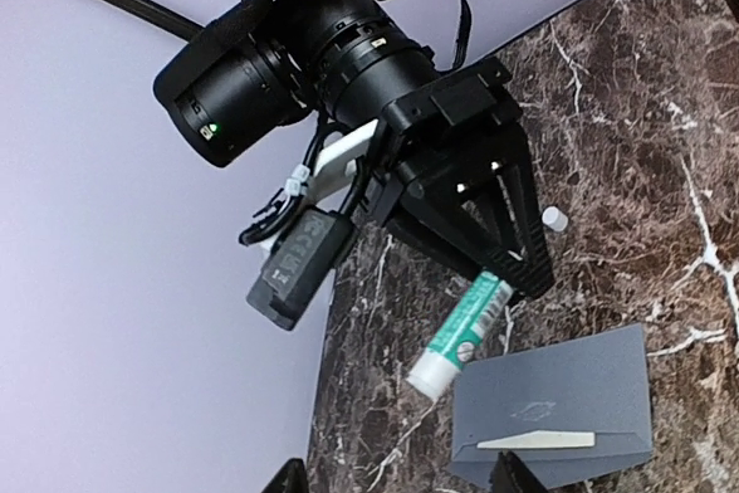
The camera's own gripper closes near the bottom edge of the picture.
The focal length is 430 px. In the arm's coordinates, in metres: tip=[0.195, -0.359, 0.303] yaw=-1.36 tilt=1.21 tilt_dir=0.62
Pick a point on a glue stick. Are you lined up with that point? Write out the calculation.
Glue stick: at (454, 346)
Where the gripper would land if lowered straight down: (681, 460)
Gap right in the image ≈ -0.033 m
Gap up in the image ≈ 0.060 m
Image right, in the arm's axes = (cos(yaw), sin(yaw)) = (cos(-1.36), sin(-1.36)) = (0.209, -0.978)
Image up, in the arm's axes = (-sin(yaw), cos(yaw)) = (0.978, 0.209)
Move = gap right × image right + gap up × image up = -0.033 × (0.209, -0.978) + 0.060 × (0.978, 0.209) = (0.052, 0.045) m
Goal = tip + move = (0.195, -0.359) + (0.052, 0.045) = (0.247, -0.314) m
Length of the move = √(0.052² + 0.045²) = 0.069 m
Lined up (within 0.02 m)? 0.069 ≥ 0.02, so no
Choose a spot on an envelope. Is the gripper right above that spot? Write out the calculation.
Envelope: at (571, 399)
Where the gripper would land if lowered straight down: (681, 460)
Gap right in the image ≈ -0.087 m
Gap up in the image ≈ 0.079 m
Image right, in the arm's axes = (cos(yaw), sin(yaw)) = (cos(-1.36), sin(-1.36)) = (0.209, -0.978)
Image up, in the arm's axes = (-sin(yaw), cos(yaw)) = (0.978, 0.209)
Move = gap right × image right + gap up × image up = -0.087 × (0.209, -0.978) + 0.079 × (0.978, 0.209) = (0.059, 0.102) m
Goal = tip + move = (0.195, -0.359) + (0.059, 0.102) = (0.254, -0.257) m
Length of the move = √(0.059² + 0.102²) = 0.118 m
Lined up (within 0.02 m)? 0.118 ≥ 0.02, so no
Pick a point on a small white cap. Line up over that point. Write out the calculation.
Small white cap: at (431, 376)
Where the gripper would land if lowered straight down: (681, 460)
Gap right in the image ≈ -0.043 m
Gap up in the image ≈ 0.049 m
Image right, in the arm's axes = (cos(yaw), sin(yaw)) = (cos(-1.36), sin(-1.36)) = (0.209, -0.978)
Image up, in the arm's axes = (-sin(yaw), cos(yaw)) = (0.978, 0.209)
Move = gap right × image right + gap up × image up = -0.043 × (0.209, -0.978) + 0.049 × (0.978, 0.209) = (0.039, 0.052) m
Goal = tip + move = (0.195, -0.359) + (0.039, 0.052) = (0.234, -0.307) m
Length of the move = √(0.039² + 0.052²) = 0.065 m
Lined up before the move (within 0.02 m)? 0.065 ≥ 0.02, so no
